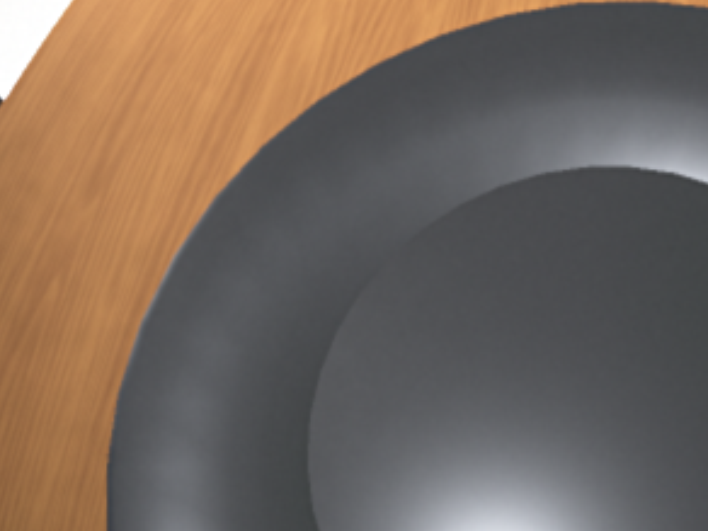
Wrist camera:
The Euclidean distance from the plate seen at x=636, y=401 to the point at x=27, y=323 measures 19.5cm.
Of the plate seen at x=636, y=401 and the point at x=197, y=233, the shallower in depth is the plate seen at x=636, y=401.
From where the picture was taken, the point at x=27, y=323 is about 22.3cm away.
